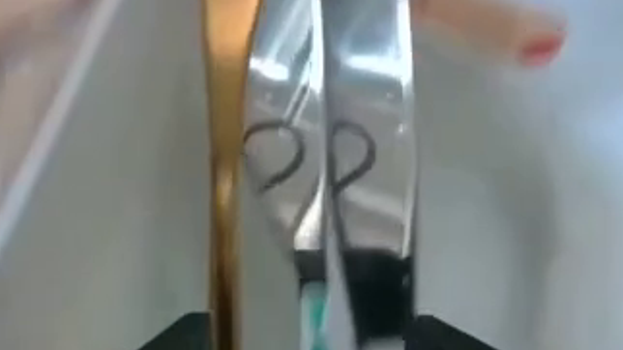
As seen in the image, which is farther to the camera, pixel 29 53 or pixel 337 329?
pixel 29 53

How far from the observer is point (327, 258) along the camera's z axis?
13.5 cm

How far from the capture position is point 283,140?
135mm

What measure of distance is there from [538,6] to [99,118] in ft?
0.35

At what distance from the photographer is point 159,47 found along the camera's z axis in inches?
5.16

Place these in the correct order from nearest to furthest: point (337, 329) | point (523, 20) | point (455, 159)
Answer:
point (337, 329) < point (523, 20) < point (455, 159)

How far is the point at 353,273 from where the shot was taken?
0.445ft

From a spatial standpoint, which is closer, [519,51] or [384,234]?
[384,234]

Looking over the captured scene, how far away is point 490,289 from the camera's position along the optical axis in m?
0.20

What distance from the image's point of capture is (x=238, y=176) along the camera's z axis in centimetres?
13.3

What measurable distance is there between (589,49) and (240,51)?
0.287 ft

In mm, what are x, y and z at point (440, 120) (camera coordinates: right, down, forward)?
(37, -15, 187)

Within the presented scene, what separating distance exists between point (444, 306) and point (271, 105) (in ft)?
0.30

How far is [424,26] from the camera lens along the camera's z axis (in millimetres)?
168

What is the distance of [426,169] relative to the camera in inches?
7.85

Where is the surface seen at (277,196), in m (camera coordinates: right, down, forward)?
(-0.007, 0.005, 0.134)

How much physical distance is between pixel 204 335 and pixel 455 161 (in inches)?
4.77

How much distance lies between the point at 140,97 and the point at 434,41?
81 mm

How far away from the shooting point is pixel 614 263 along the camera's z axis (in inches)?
6.62

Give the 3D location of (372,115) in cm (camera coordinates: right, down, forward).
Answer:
(1.3, -1.2, 13.7)

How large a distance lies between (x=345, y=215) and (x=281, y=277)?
0.02 m

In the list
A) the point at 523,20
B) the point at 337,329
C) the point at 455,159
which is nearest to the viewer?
the point at 337,329

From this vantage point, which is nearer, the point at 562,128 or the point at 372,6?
the point at 372,6
